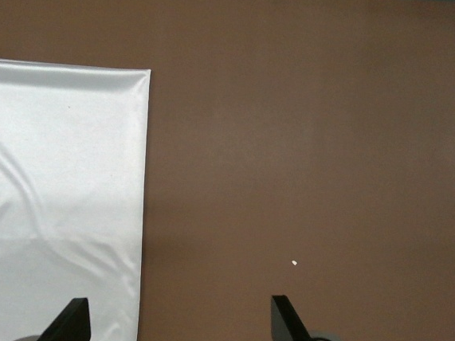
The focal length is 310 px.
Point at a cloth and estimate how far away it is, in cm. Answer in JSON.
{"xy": [45, 139], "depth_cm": 57.5}
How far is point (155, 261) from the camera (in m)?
0.598
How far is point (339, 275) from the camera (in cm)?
61.3
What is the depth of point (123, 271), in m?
0.595
